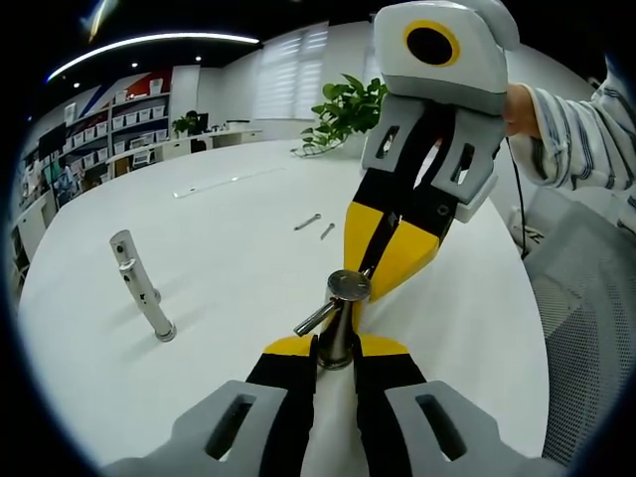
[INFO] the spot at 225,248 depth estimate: 20.3 cm.
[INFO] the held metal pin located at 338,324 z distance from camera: 9.1 cm.
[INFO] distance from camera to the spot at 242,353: 11.3 cm.
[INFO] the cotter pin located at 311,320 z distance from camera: 7.8 cm.
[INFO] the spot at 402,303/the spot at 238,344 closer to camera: The spot at 238,344.
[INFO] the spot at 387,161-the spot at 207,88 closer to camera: The spot at 387,161.
